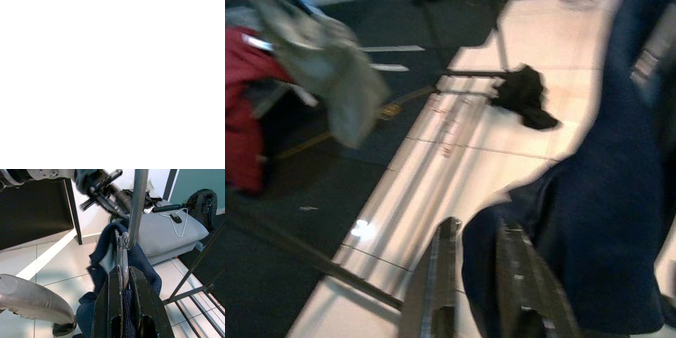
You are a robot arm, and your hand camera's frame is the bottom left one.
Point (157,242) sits 86.7 centimeters from the camera.
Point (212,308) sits 89.9 centimeters from the camera.
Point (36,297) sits 39.6 centimeters from the camera.
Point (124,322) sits 7.0 centimeters from the camera.
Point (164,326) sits 6.2 centimeters from the camera.
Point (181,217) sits 101.3 centimeters from the camera.
